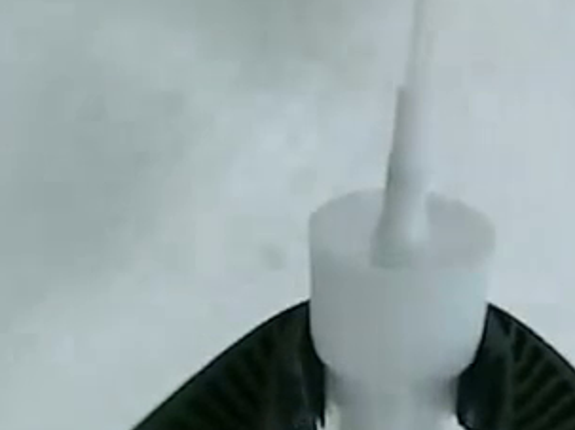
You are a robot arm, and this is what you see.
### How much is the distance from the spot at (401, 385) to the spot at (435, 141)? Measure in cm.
7.2cm

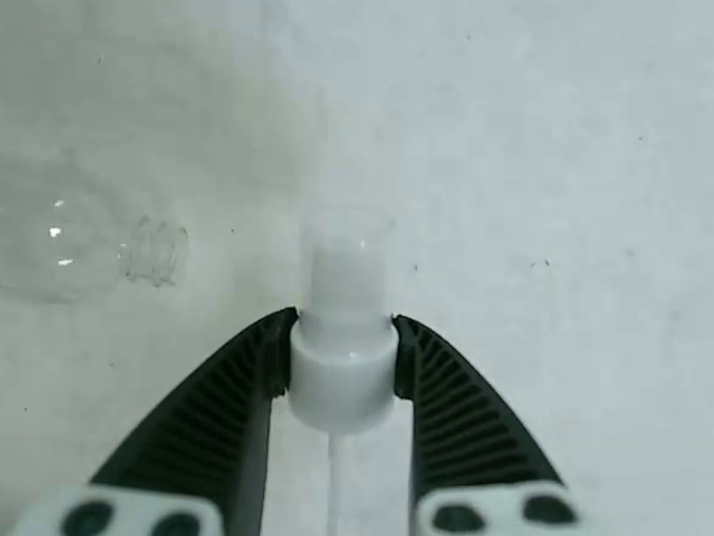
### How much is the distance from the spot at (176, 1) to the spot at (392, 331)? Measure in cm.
10.7cm

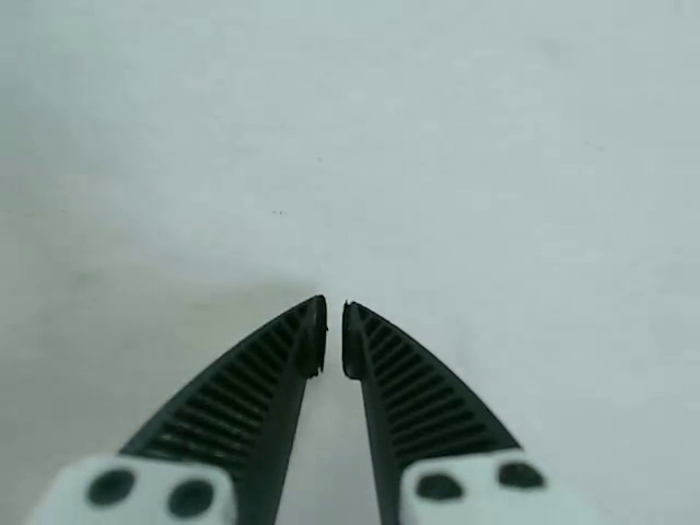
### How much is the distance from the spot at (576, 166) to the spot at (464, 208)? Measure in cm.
3.4cm

